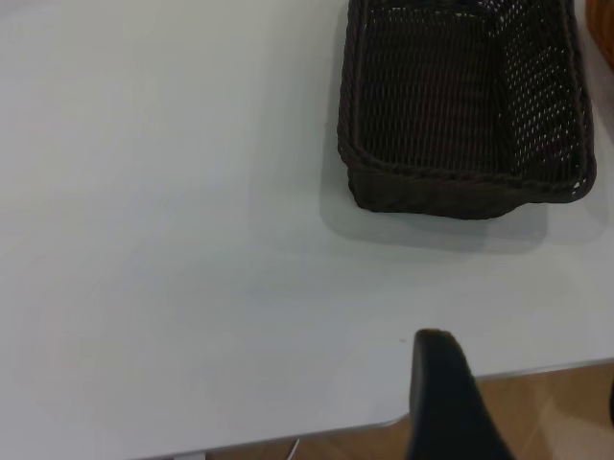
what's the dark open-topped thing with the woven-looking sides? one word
basket
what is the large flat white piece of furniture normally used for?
putting things on
checking depth order, the surface at <176, 445> or the surface at <11, 171> nearer the camera?
the surface at <176, 445>
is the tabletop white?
yes, it's white
I want to know how far the black basket at <460, 105> is from the camera. No need to be exact.
57 centimeters
